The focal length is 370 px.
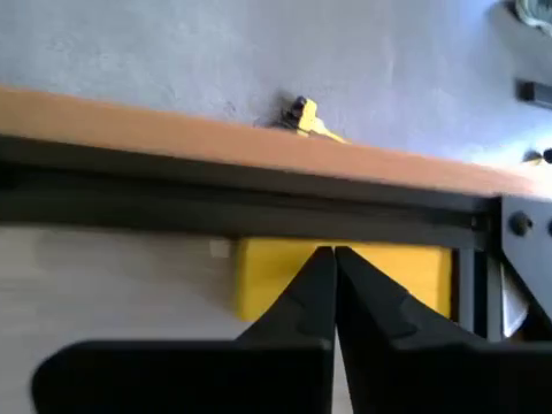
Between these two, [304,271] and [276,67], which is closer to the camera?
[304,271]

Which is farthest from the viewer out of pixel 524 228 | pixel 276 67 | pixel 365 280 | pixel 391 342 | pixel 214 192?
pixel 276 67

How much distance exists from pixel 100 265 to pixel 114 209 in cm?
2.2

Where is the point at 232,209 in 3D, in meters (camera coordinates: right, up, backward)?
(-0.012, -0.001, -0.107)

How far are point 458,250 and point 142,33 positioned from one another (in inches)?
24.11

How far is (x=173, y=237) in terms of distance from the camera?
4.56 inches

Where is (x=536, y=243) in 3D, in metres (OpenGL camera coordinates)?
(0.098, -0.014, -0.134)

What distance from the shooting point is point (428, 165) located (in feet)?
0.415

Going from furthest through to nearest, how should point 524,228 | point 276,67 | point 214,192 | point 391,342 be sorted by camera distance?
1. point 276,67
2. point 524,228
3. point 214,192
4. point 391,342

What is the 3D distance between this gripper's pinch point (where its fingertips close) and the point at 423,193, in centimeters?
4.3

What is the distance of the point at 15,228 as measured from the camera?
10.5cm

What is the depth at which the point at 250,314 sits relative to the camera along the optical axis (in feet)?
0.353

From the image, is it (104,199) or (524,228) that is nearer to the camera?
(104,199)

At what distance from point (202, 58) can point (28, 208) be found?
59.8 cm

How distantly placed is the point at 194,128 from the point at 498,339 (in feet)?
0.415

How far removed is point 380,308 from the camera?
68 mm

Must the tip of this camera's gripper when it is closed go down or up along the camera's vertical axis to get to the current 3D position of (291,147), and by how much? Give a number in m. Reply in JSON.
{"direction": "up", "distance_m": 0.036}

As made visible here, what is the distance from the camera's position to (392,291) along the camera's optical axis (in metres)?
0.074

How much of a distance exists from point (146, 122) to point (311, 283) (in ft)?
0.202

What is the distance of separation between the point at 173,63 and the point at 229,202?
22.59 inches

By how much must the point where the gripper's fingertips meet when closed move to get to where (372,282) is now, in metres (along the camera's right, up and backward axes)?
(0.004, 0.003, 0.029)

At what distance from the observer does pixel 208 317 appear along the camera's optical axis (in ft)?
0.384

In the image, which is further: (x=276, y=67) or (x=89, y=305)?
(x=276, y=67)

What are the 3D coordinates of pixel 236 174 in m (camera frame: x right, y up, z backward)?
(-0.011, 0.009, -0.106)

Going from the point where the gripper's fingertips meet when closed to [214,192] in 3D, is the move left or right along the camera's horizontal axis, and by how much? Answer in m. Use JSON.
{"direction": "left", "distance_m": 0.034}

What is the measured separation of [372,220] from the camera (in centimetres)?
11.9

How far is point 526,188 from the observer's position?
136 millimetres
